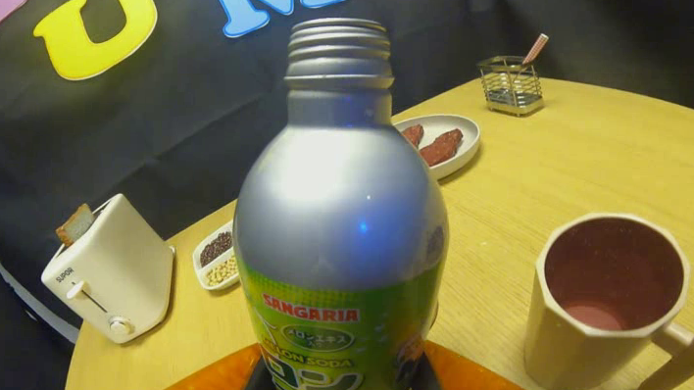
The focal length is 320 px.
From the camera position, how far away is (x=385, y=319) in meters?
0.08

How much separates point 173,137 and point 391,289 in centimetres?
63.1

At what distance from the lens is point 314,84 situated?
0.08 meters

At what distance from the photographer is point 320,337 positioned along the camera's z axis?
80 mm

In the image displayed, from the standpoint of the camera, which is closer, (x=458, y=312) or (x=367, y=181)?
(x=367, y=181)

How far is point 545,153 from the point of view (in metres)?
0.37

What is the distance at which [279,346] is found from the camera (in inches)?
3.47

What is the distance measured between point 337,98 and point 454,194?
0.31 meters

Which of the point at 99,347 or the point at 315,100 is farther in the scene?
the point at 99,347

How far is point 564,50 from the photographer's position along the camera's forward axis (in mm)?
649

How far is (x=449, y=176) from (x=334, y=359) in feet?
1.15

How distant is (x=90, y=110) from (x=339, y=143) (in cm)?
67.7

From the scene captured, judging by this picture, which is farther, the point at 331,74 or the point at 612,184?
the point at 612,184

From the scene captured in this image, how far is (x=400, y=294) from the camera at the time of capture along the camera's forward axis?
79 mm

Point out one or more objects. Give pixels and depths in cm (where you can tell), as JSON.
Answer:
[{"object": "green printed label", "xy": [329, 348], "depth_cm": 8.2}, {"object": "flat orange coaster", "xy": [207, 388], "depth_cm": 8.8}, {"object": "straight wooden peg handle", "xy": [690, 356]}, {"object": "round pale wooden bench", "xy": [589, 148], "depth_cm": 33.9}]

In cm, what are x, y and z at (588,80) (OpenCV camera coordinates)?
(64.9, -37.3, 63.2)

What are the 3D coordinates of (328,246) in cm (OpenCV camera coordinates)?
(-0.4, 1.3, 7.2)

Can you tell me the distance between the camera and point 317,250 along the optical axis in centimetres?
7.2
